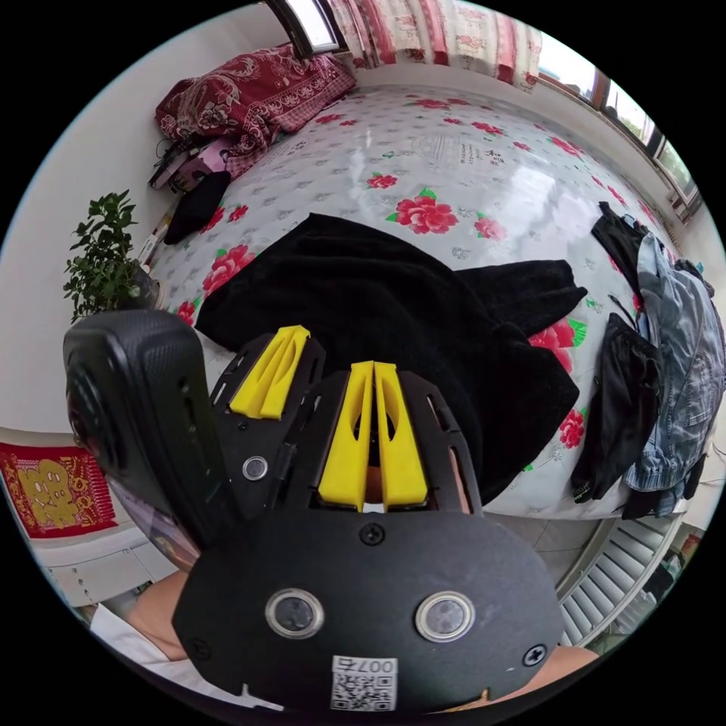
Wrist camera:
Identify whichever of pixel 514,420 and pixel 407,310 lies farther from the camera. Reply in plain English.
Pixel 407,310 sits farther back.

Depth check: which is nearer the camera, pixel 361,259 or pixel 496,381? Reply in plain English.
That would be pixel 496,381.

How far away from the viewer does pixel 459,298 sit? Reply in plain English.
It's roughly 38.6 centimeters from the lens.

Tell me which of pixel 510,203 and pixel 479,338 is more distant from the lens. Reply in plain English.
Pixel 510,203, by depth.

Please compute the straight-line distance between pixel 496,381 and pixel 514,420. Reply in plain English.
I get 7.8 centimeters.

